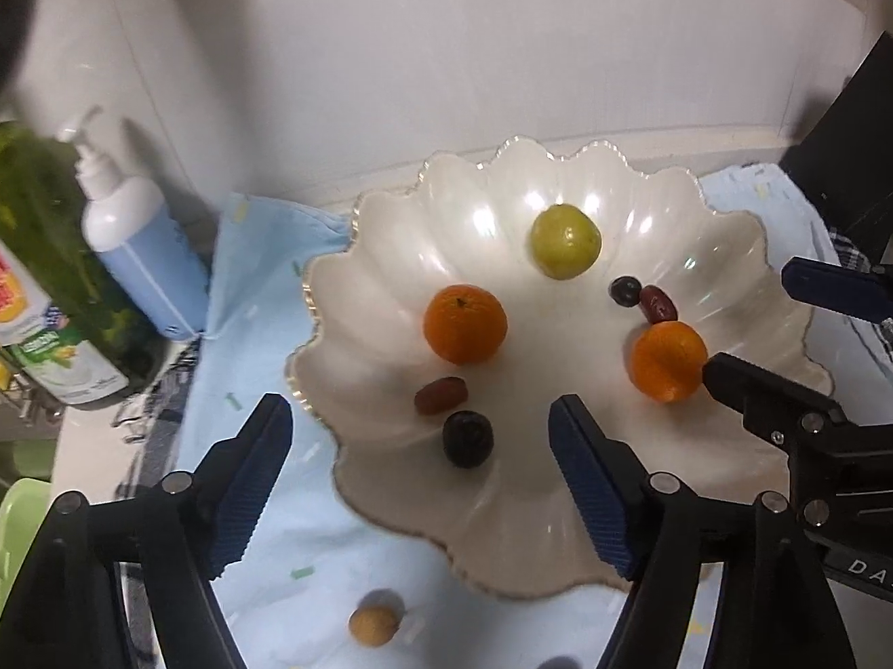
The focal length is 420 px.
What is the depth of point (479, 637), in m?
0.143
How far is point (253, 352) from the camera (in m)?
0.269
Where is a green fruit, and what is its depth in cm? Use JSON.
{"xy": [565, 240], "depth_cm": 24.6}
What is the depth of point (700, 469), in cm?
16.2
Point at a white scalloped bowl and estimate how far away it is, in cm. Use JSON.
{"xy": [731, 264], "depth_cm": 21.3}
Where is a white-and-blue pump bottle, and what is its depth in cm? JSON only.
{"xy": [144, 251], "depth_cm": 21.7}
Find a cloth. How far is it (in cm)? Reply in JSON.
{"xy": [304, 508], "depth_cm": 19.5}
